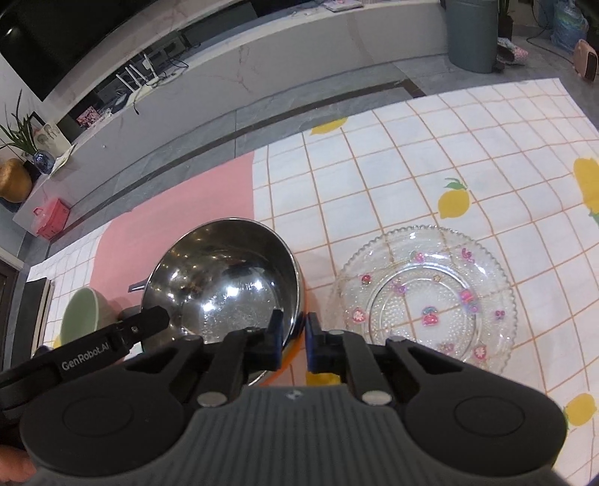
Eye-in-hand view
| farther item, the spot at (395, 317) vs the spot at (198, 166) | the spot at (198, 166) |
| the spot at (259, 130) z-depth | 43.0 inches |
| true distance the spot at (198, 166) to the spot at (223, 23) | 31.5 inches |
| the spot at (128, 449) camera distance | 1.4 inches |
